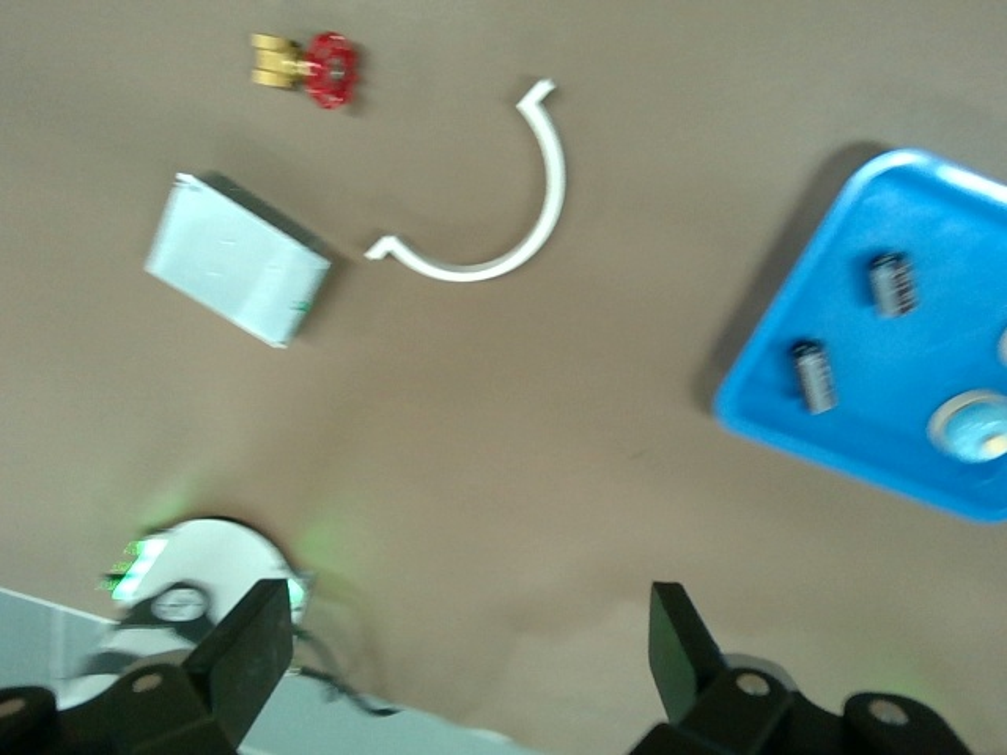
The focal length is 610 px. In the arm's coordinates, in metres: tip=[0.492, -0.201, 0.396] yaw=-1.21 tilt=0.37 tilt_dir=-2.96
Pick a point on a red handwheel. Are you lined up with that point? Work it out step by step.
Red handwheel: pixel (331, 58)
Going straight down, the gripper lands at: (524, 257)
Error right in the picture ≈ -0.136 m
Error up in the picture ≈ 0.150 m
Picture right, in the arm's axes = (cos(yaw), sin(yaw)) = (cos(-1.21), sin(-1.21)) = (0.353, -0.936)
Picture up, in the arm's axes = (-sin(yaw), cos(yaw)) = (0.936, 0.353)
Move = error right × picture right + error up × picture up = -0.136 × (0.353, -0.936) + 0.150 × (0.936, 0.353) = (0.092, 0.180) m
New position = tip + move = (0.492, -0.201) + (0.092, 0.180) = (0.584, -0.021) m
Length of the move = √(0.092² + 0.180²) = 0.202 m
Lined up (within 0.02 m)? 0.202 ≥ 0.02, so no
